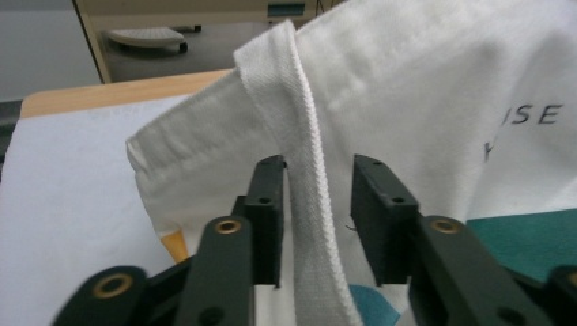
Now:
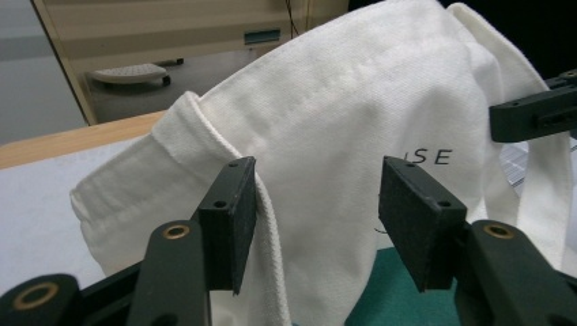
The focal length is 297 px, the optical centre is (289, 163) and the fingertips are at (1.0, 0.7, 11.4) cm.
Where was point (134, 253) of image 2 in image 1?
[193, 206]
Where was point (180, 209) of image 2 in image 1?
[252, 160]
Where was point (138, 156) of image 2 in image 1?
[217, 96]
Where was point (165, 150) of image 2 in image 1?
[247, 90]
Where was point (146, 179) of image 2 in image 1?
[221, 123]
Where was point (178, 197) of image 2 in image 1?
[253, 146]
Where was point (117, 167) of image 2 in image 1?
[192, 108]
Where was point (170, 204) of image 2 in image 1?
[242, 153]
